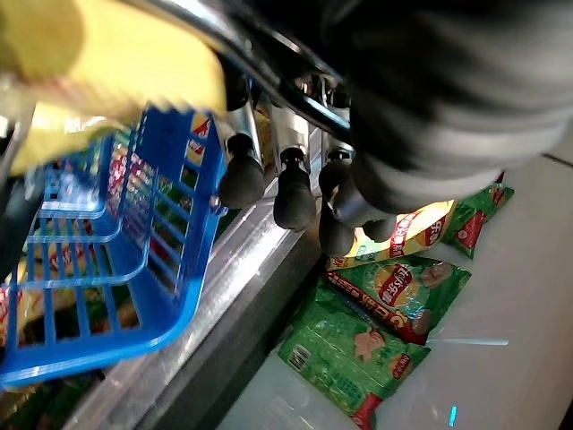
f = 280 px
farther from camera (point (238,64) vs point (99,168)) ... Point (99,168).
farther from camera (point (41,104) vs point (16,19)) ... Point (41,104).
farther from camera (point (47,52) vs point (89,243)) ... Point (89,243).
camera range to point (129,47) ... 8 centimeters.
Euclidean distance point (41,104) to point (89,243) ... 24 centimeters.
